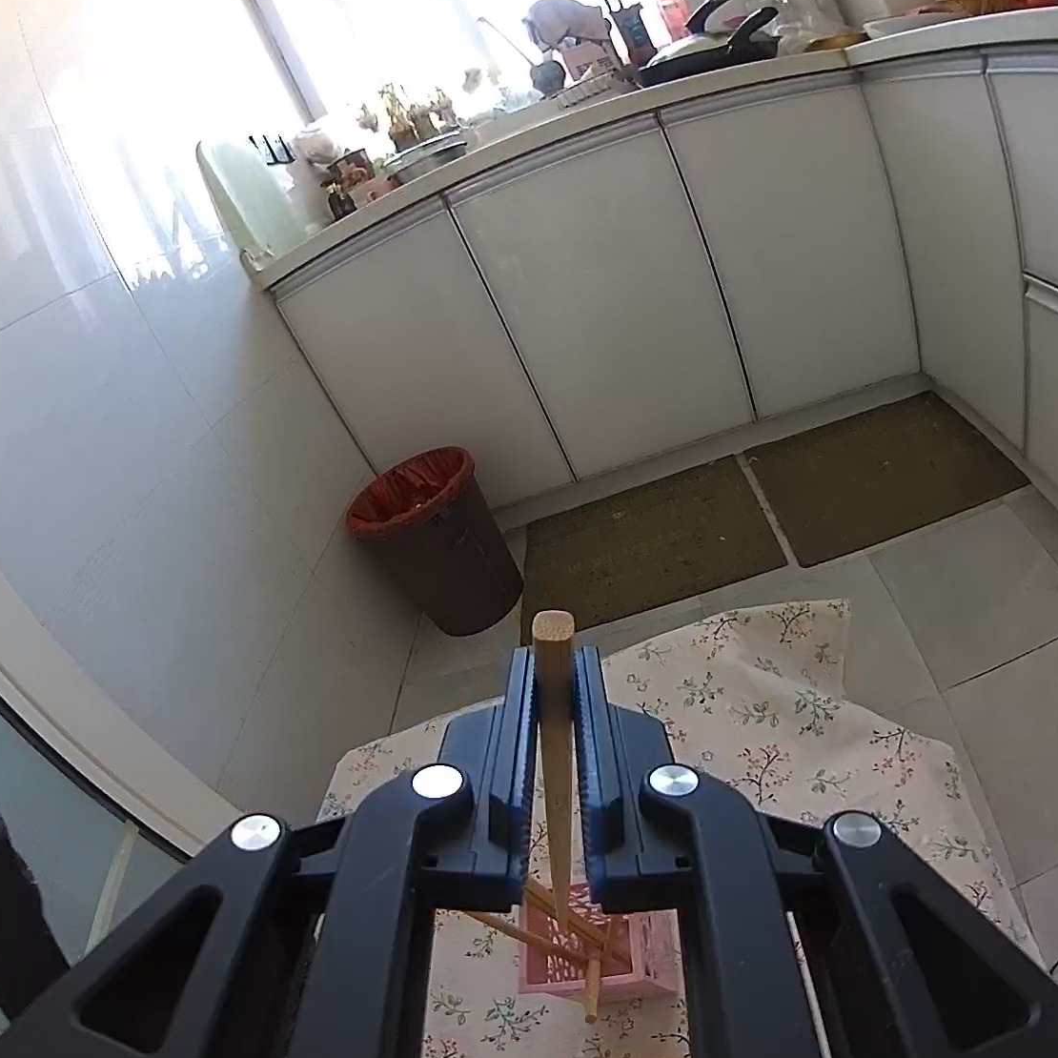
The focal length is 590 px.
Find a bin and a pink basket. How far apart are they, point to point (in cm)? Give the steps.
Bin: at (425, 519), depth: about 96.7 cm
Pink basket: at (653, 971), depth: about 27.5 cm
Gap in the image plane: about 39.0 cm
Depth gap = 96.7 - 27.5 = 69.2 cm
Total distance = sqrt(gap in the image plane^2 + depth gap^2) = sqrt(39.0^2 + 69.2^2) = 79.4 cm
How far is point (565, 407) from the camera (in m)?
1.159
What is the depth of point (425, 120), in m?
1.295
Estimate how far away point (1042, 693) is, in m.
0.549
